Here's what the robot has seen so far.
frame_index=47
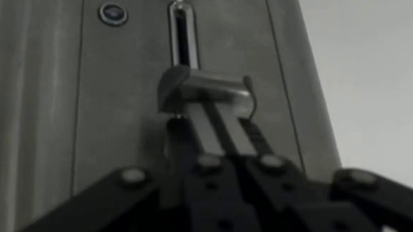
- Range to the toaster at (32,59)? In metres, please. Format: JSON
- {"value_m": 0.189}
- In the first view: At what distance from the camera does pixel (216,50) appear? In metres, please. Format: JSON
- {"value_m": 0.212}
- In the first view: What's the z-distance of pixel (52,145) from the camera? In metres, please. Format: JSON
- {"value_m": 0.169}
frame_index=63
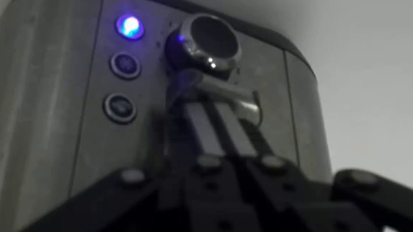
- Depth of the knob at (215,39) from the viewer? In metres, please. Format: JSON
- {"value_m": 0.196}
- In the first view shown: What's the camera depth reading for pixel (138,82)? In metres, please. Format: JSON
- {"value_m": 0.193}
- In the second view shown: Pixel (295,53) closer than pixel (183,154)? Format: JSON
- {"value": false}
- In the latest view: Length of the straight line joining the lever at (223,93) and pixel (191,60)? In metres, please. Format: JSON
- {"value_m": 0.020}
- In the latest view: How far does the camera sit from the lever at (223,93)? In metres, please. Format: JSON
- {"value_m": 0.181}
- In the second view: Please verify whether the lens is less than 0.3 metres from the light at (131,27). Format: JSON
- {"value": true}
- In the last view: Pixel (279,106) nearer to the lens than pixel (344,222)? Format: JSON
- {"value": false}
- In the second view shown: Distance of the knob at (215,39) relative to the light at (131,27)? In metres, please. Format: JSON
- {"value_m": 0.032}
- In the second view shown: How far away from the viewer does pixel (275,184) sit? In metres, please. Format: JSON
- {"value_m": 0.127}
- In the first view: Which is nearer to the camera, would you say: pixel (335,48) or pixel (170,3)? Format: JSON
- {"value": "pixel (170,3)"}
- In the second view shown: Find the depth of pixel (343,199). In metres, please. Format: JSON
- {"value_m": 0.130}
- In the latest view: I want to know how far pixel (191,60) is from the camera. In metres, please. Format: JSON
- {"value_m": 0.191}
